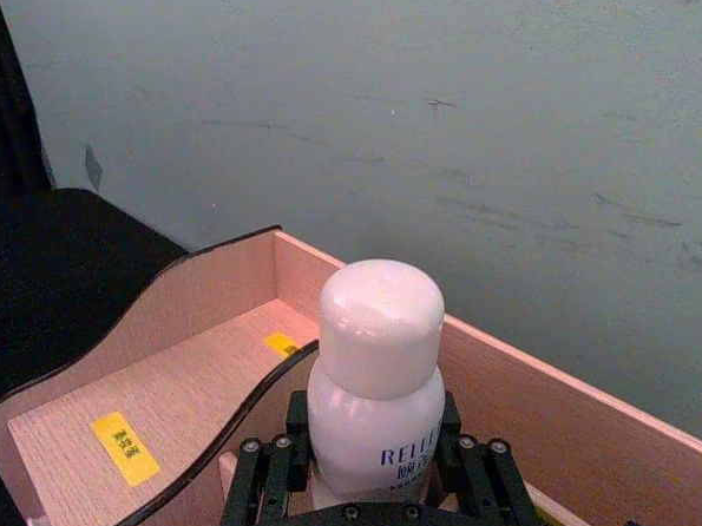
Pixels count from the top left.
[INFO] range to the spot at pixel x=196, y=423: 0.236 meters
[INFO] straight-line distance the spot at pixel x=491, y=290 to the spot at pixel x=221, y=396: 0.183 meters
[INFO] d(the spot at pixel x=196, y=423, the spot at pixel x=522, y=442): 0.161 meters
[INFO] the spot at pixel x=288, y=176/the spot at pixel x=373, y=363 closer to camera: the spot at pixel x=373, y=363
